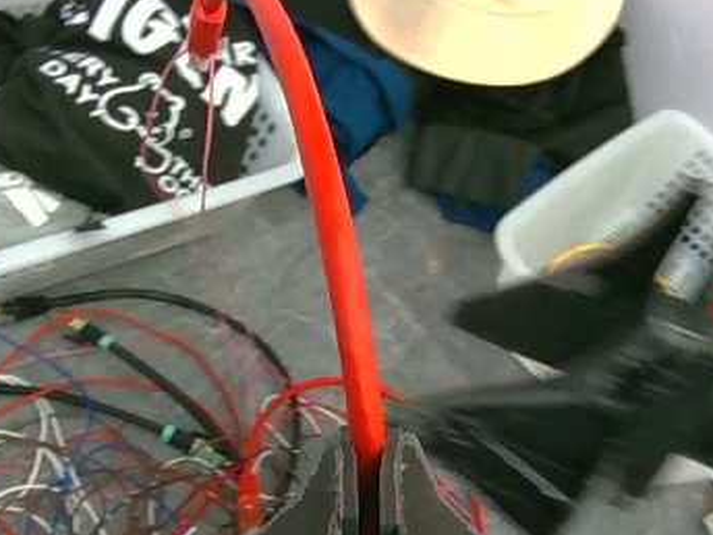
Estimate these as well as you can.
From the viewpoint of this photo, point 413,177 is 29.0 inches away.
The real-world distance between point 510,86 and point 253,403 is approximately 15.7 inches.
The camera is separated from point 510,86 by 30.3 inches.
